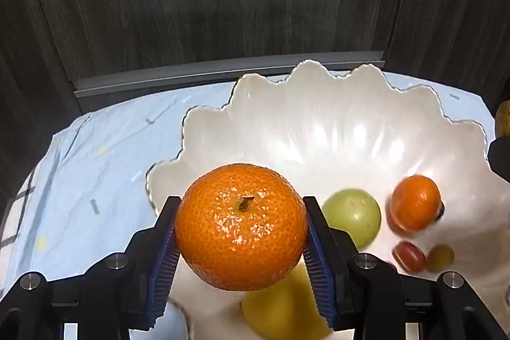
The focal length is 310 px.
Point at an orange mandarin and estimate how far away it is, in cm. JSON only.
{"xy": [240, 226], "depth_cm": 8.5}
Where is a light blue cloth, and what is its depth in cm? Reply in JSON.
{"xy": [96, 181], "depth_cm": 26.3}
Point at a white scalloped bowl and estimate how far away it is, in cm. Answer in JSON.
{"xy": [343, 127], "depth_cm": 27.7}
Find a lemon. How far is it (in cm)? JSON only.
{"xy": [284, 315], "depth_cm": 13.9}
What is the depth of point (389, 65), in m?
0.54
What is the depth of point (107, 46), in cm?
44.2
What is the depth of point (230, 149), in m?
0.25
